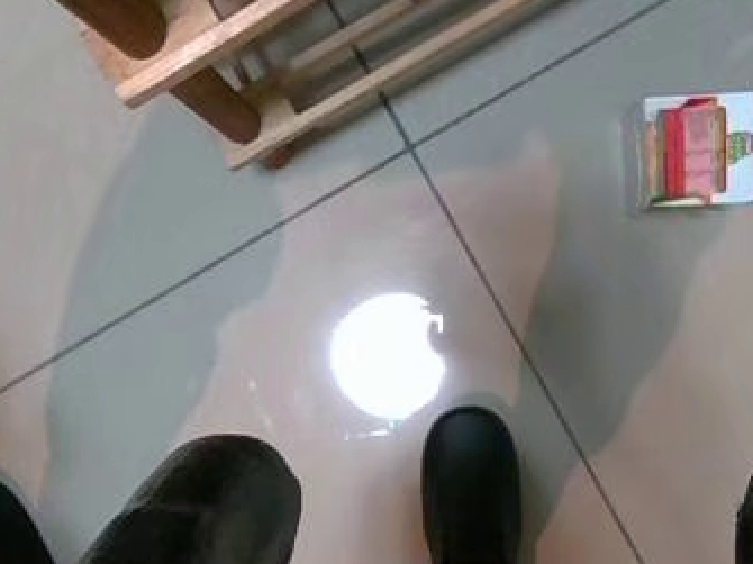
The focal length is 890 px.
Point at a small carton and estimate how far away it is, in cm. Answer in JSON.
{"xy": [704, 147], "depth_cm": 56.5}
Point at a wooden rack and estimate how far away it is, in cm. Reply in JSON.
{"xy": [216, 23], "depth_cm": 37.3}
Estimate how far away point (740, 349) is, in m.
0.637
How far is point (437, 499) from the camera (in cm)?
65.9
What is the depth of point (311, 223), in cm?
66.3
